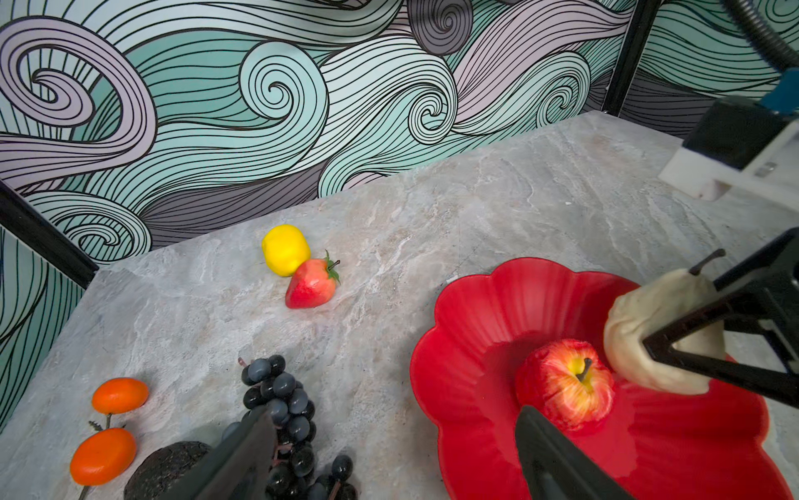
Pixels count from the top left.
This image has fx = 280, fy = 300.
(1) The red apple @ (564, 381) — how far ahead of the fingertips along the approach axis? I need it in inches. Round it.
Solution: 3 inches
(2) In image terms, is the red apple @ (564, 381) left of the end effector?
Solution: no
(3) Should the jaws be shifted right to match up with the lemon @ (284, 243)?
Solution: no
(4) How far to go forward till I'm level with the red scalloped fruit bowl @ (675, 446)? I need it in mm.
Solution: 70 millimetres
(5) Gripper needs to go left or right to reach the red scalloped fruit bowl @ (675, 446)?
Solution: right
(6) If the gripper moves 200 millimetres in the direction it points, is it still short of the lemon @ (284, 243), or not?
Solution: yes
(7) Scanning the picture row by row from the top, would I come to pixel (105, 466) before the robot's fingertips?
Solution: no
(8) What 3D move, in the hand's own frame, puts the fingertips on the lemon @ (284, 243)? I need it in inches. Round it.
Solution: 6 inches left / 3 inches down / 12 inches forward
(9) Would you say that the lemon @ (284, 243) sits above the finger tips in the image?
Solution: yes
